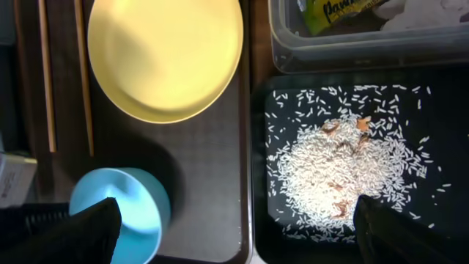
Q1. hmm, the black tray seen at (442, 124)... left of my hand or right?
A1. Confirmed: right.

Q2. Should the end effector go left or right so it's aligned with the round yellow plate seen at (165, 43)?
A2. I'm going with left.

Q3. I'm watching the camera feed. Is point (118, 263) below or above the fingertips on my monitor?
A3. Point (118, 263) appears below the fingertips in the photo.

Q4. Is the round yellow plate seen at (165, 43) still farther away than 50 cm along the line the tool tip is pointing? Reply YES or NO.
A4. NO

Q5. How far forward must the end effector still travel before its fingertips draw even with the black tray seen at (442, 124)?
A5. Around 13.4 cm forward.

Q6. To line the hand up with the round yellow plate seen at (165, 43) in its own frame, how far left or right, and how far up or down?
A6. It's 8.0 cm left and 4.9 cm up in the gripper's frame.

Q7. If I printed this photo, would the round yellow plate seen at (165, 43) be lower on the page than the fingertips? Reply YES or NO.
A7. NO.

